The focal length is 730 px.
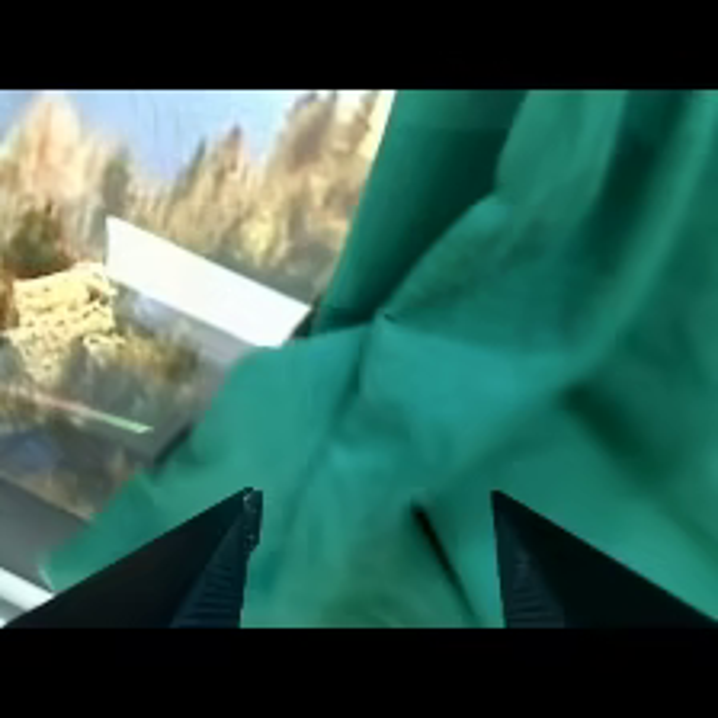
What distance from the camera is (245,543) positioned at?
155 millimetres

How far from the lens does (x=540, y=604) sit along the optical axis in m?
0.13

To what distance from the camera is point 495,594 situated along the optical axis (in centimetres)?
18.7

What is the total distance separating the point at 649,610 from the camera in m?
0.11

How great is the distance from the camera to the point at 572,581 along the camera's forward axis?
119 mm

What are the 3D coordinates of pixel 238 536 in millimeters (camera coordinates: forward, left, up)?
(149, 15, -28)

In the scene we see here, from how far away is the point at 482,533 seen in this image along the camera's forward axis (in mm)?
183

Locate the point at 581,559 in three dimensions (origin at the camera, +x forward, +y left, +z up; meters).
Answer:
(0.126, -0.046, -0.027)

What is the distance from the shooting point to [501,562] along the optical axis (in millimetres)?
155

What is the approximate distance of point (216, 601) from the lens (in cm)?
13.8

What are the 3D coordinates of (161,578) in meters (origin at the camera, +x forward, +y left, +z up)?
(0.119, 0.024, -0.029)

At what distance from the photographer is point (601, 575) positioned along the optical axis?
0.12 m
